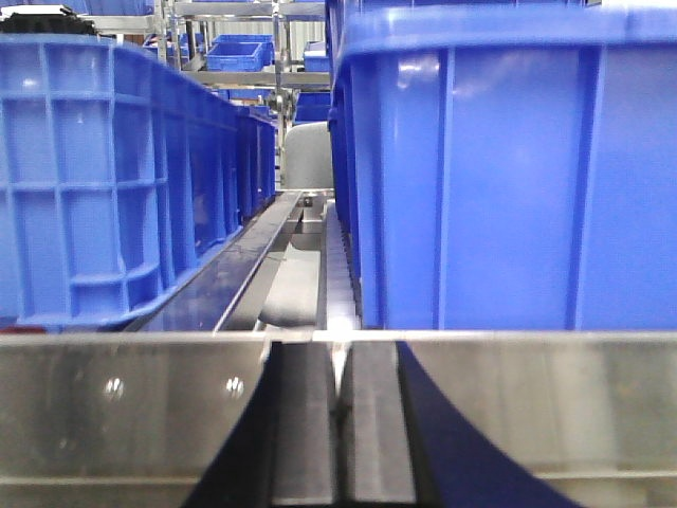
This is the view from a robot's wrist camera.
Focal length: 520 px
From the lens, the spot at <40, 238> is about 29 centimetres away.
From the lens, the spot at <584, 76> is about 25 centimetres away.
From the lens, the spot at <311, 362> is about 10 centimetres away.
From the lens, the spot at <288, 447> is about 8 centimetres away.
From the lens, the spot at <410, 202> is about 26 centimetres away.
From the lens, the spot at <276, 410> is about 9 centimetres away.
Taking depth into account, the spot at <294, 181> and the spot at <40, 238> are 125 centimetres apart.
